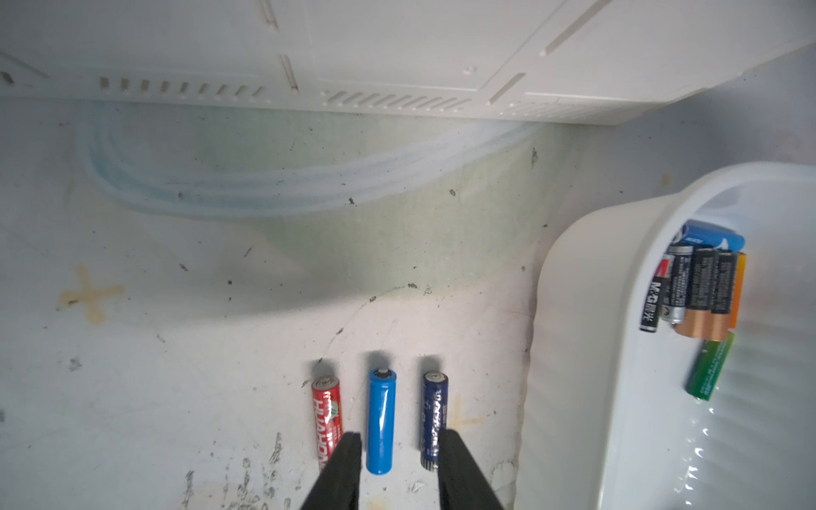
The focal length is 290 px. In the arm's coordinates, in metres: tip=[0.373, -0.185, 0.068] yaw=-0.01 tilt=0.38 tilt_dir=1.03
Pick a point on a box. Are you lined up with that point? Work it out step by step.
Box: pixel (573, 331)
Where the gripper would land: (379, 358)
Error right in the image ≈ 0.077 m
Error up in the image ≈ 0.022 m
Image right, in the arm's axes = (cos(yaw), sin(yaw)) = (cos(-0.01), sin(-0.01)) = (1.000, -0.010)
Image up, in the arm's axes = (-sin(yaw), cos(yaw)) = (0.010, 1.000)
Move = error right × image right + error up × image up = 0.077 × (1.000, -0.010) + 0.022 × (0.010, 1.000) = (0.077, 0.021) m
New position = tip + move = (0.373, -0.185) + (0.077, 0.021) = (0.450, -0.164) m
Length of the move = √(0.077² + 0.021²) = 0.080 m
Lined up (within 0.02 m)? 0.080 ≥ 0.02, so no
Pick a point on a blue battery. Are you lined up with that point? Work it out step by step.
Blue battery: pixel (381, 420)
Where the gripper would land: (379, 358)
Error right in the image ≈ -0.001 m
Error up in the image ≈ -0.026 m
Image right, in the arm's axes = (cos(yaw), sin(yaw)) = (cos(-0.01), sin(-0.01)) = (1.000, -0.010)
Image up, in the arm's axes = (-sin(yaw), cos(yaw)) = (0.010, 1.000)
Move = error right × image right + error up × image up = -0.001 × (1.000, -0.010) + (-0.026) × (0.010, 1.000) = (-0.001, -0.026) m
New position = tip + move = (0.373, -0.185) + (-0.001, -0.026) = (0.372, -0.211) m
Length of the move = √((-0.001)² + (-0.026)²) = 0.026 m
Lined up (within 0.02 m)? 0.026 ≥ 0.02, so no
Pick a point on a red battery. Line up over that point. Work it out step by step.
Red battery: pixel (327, 411)
Where the gripper would land: (379, 358)
Error right in the image ≈ -0.027 m
Error up in the image ≈ -0.018 m
Image right, in the arm's axes = (cos(yaw), sin(yaw)) = (cos(-0.01), sin(-0.01)) = (1.000, -0.010)
Image up, in the arm's axes = (-sin(yaw), cos(yaw)) = (0.010, 1.000)
Move = error right × image right + error up × image up = -0.027 × (1.000, -0.010) + (-0.018) × (0.010, 1.000) = (-0.027, -0.018) m
New position = tip + move = (0.373, -0.185) + (-0.027, -0.018) = (0.346, -0.203) m
Length of the move = √((-0.027)² + (-0.018)²) = 0.032 m
Already lined up (within 0.02 m)? 0.032 ≥ 0.02, so no
